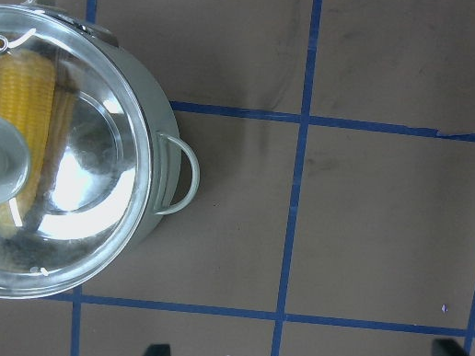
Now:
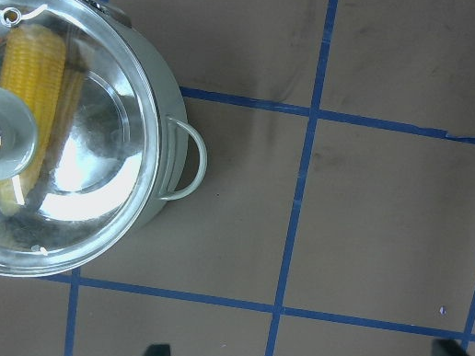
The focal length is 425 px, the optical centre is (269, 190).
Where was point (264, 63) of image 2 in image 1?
[252, 73]
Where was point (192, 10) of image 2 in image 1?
[178, 25]
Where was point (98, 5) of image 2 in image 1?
[83, 28]
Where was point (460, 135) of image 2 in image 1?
[451, 133]
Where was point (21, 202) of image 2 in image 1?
[19, 224]
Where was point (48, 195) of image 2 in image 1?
[45, 216]
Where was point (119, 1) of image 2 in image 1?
[105, 21]
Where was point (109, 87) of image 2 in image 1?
[99, 106]
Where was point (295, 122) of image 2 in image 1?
[287, 130]
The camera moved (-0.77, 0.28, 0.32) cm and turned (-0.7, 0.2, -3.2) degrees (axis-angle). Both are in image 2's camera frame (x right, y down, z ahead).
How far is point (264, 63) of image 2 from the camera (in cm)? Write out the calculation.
Match in image 1: (252, 73)
Lens distortion: small
Without the rotation = (252, 73) rotated by (0.7, -0.2, 3.2) degrees = (257, 67)
Shift in x = 257 - 264 = -7 px, too small to triangulate
Estimated depth ~ 46.4 cm
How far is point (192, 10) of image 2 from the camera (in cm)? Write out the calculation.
Match in image 1: (178, 25)
Lens distortion: small
Without the rotation = (178, 25) rotated by (0.7, -0.2, 3.2) degrees = (186, 14)
Shift in x = 186 - 192 = -6 px, too small to triangulate
Estimated depth ~ 45.3 cm
